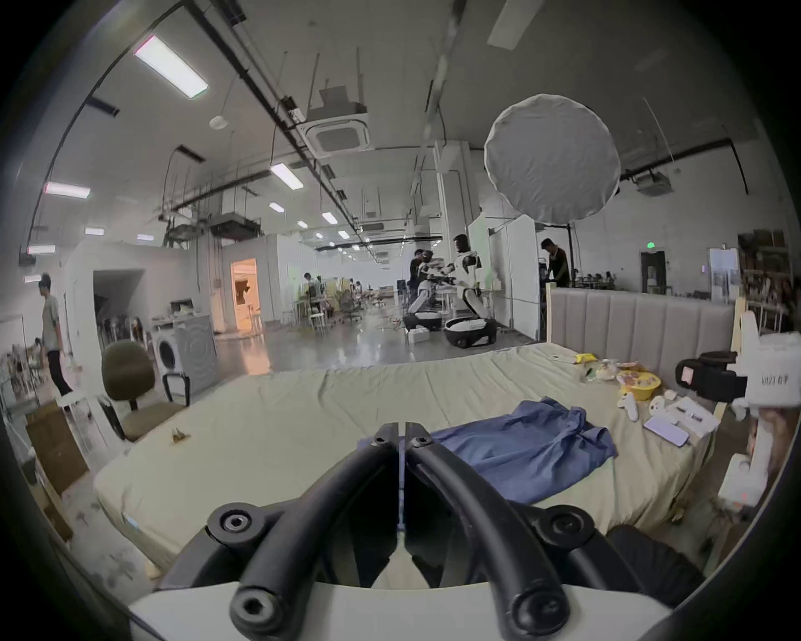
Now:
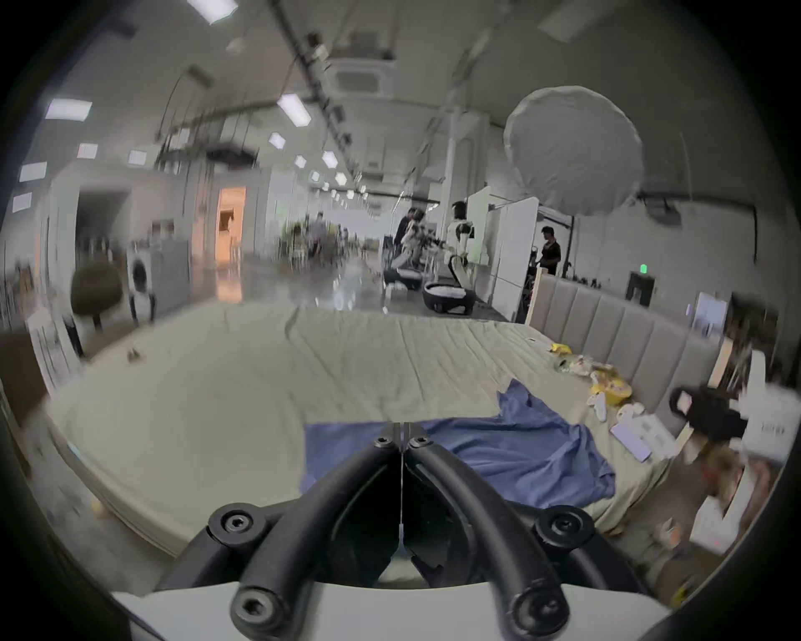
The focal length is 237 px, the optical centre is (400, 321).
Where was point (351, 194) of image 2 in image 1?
[356, 247]
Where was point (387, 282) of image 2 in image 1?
[408, 327]
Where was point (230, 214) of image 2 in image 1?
[245, 284]
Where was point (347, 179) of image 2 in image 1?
[350, 233]
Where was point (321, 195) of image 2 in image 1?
[328, 252]
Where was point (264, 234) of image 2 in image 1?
[281, 301]
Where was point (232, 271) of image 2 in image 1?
[256, 340]
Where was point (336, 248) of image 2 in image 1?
[352, 302]
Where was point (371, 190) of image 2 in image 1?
[375, 239]
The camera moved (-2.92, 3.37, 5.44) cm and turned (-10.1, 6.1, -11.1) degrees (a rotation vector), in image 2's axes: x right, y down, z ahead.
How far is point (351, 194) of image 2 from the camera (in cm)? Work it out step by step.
In image 1: (356, 247)
Lens distortion: too large to triangulate
Depth by eye ≈ 682.2 cm
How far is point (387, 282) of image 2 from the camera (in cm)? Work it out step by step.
In image 1: (408, 327)
Lens distortion: small
With the camera's turn undone = (408, 327) rotated by (10.1, -6.1, 11.1) degrees = (386, 284)
Parallax in y = 284 - 282 = 2 px, too small to triangulate
Depth by eye ≈ 422.8 cm
